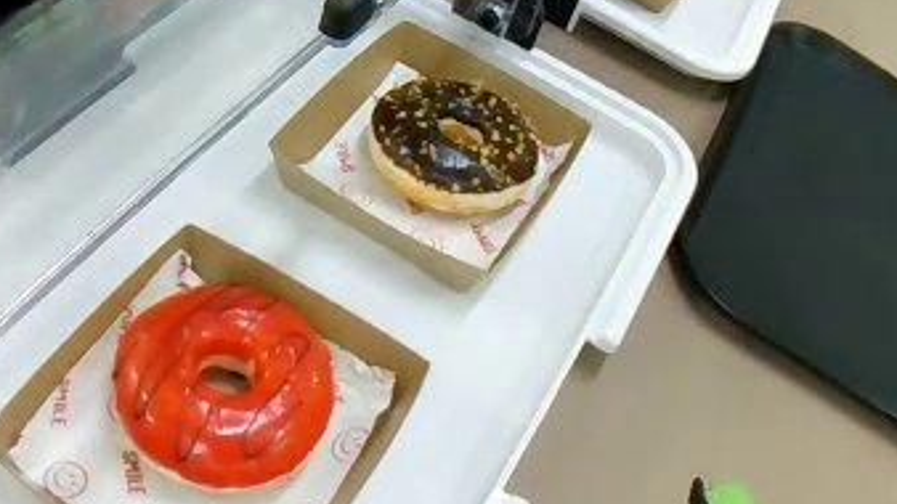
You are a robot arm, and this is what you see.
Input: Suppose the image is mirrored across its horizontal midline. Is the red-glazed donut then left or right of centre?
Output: left
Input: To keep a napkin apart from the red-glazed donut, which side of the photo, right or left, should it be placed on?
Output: right
